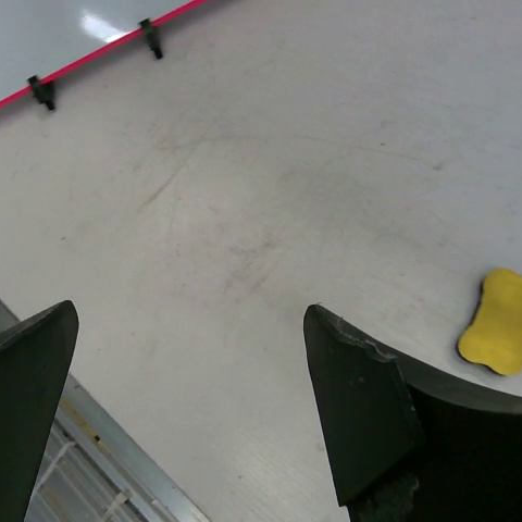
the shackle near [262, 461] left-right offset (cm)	No shackle visible
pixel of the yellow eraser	[502, 322]
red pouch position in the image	No red pouch in this image
